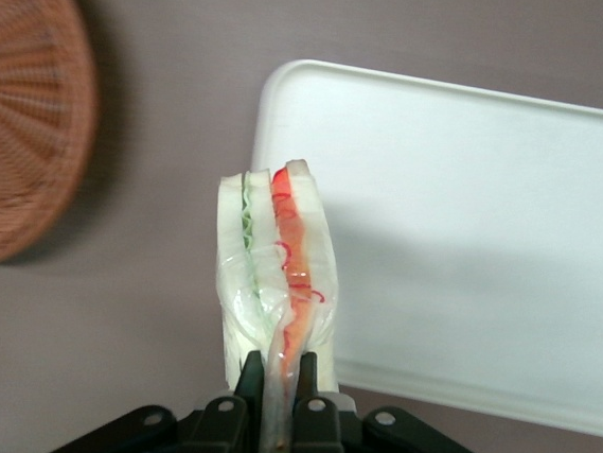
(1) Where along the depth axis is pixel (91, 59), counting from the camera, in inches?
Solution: 11.8 in.
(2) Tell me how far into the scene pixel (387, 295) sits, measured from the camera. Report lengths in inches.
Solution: 14.1 in.
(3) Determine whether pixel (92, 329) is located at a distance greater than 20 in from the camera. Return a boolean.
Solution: False
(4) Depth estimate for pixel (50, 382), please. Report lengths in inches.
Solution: 16.4 in.
